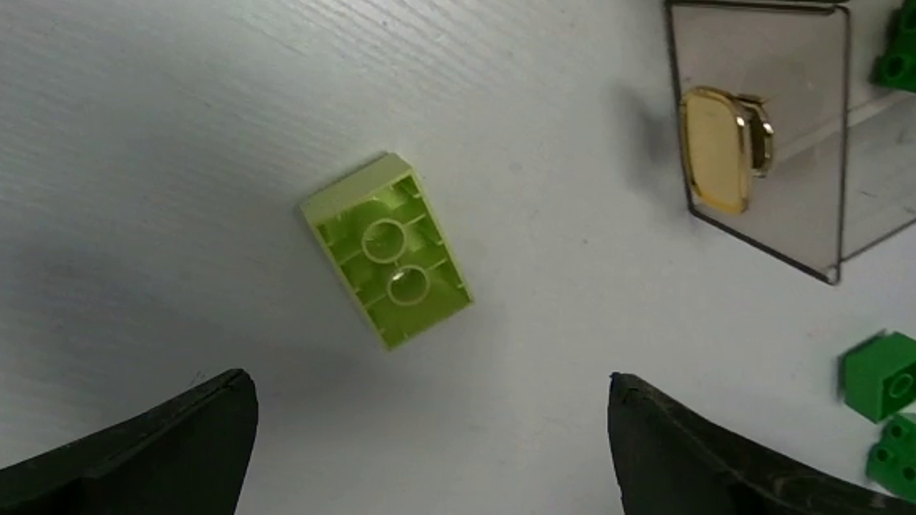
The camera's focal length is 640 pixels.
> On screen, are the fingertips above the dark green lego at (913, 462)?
Yes.
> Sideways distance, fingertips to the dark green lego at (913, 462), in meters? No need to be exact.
It's 0.26 m right.
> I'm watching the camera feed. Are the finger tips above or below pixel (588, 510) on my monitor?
The finger tips appear above pixel (588, 510) in the photo.
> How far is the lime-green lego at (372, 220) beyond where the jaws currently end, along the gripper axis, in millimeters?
Estimated 51 mm.
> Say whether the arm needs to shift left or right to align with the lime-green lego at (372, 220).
The lime-green lego at (372, 220)? left.
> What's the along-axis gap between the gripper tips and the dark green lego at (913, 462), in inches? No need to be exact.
Roughly 3 in ahead of the tips.
